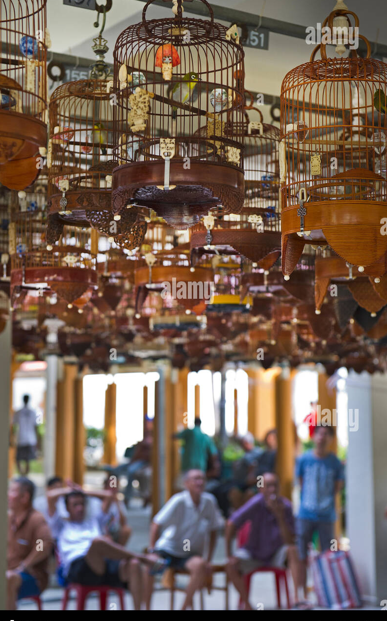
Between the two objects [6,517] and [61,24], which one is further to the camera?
[6,517]

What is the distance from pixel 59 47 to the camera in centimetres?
705

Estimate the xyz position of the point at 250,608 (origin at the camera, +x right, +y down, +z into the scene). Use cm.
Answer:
(79, 410, 1120)

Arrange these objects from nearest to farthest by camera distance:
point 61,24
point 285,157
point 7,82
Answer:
1. point 7,82
2. point 285,157
3. point 61,24

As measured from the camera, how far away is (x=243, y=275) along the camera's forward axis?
6.02 meters

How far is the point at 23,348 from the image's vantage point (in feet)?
32.9

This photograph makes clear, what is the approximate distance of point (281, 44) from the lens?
22.8ft

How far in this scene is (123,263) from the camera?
6.24 m

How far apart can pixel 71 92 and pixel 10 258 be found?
66.9 inches

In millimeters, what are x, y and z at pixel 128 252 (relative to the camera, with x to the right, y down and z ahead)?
(-453, -403, 5702)

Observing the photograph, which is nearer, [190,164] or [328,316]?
[190,164]

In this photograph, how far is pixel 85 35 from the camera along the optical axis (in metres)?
6.82

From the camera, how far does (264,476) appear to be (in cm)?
1194

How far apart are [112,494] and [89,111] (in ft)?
19.5

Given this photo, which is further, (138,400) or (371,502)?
(138,400)

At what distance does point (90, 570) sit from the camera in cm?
1006

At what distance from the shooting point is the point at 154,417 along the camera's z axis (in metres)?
16.2

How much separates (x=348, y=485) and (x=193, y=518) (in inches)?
141

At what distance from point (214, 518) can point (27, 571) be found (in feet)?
9.73

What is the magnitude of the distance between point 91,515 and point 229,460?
10.2 metres

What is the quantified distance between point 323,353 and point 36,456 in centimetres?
1293

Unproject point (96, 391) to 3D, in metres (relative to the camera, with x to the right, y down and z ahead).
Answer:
(-2.55, 2.14, 21.50)

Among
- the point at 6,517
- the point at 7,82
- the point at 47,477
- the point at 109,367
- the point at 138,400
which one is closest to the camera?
the point at 7,82
